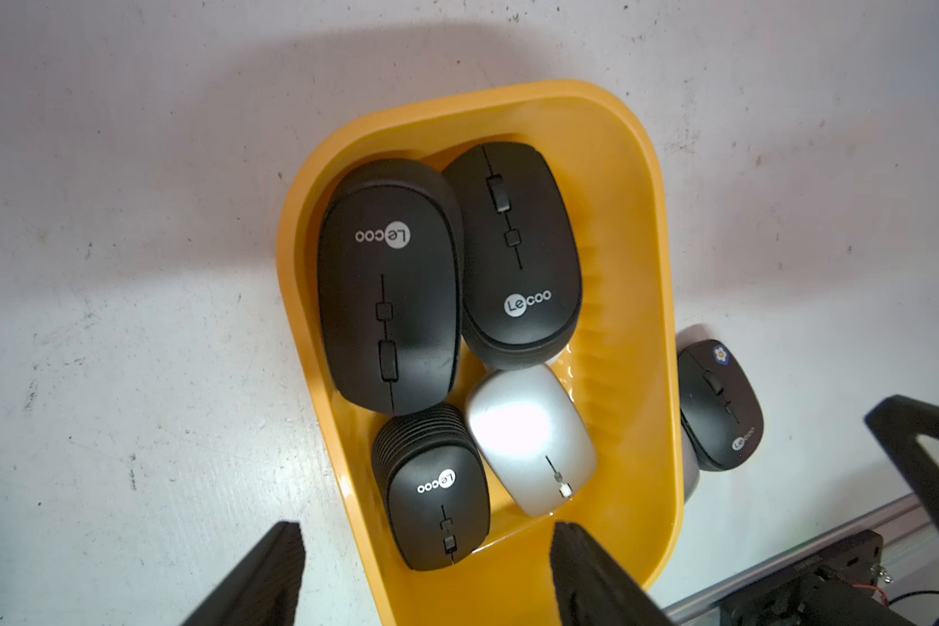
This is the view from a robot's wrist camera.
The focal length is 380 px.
The off-center distance of the black mouse near (521,261) from the gripper centerline is 42 mm right.
In the gripper's frame, the black mouse near (521,261) sits relative to its pointing line, up or down, at 41 mm up.
The axial distance from the jaws to the black mouse near (521,261) is 93 mm.
